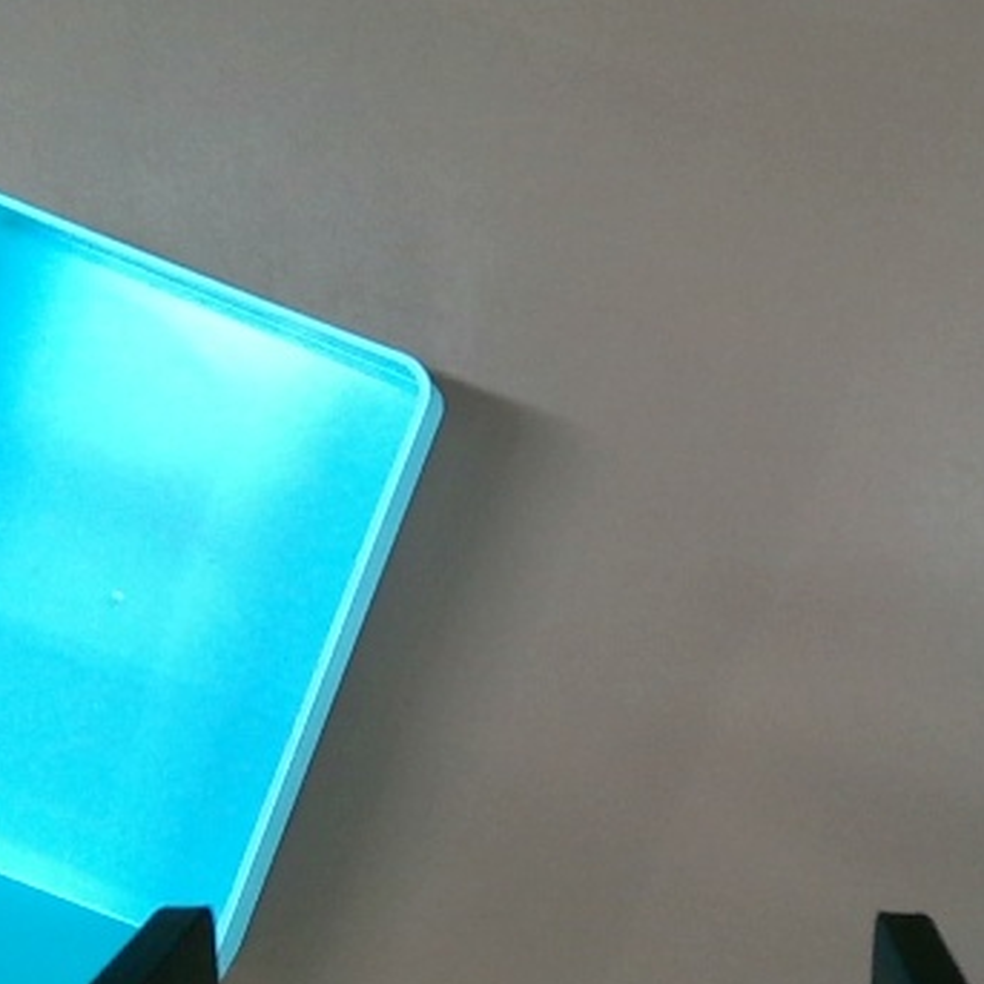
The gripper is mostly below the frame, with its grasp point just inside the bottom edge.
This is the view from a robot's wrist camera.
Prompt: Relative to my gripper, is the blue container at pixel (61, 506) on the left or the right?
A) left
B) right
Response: A) left

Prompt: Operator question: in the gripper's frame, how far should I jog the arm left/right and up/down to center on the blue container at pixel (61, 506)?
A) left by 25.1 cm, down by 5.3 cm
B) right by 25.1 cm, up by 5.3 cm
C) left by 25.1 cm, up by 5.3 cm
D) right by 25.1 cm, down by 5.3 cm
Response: C) left by 25.1 cm, up by 5.3 cm

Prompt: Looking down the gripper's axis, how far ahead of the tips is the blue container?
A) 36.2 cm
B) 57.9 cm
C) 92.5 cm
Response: A) 36.2 cm

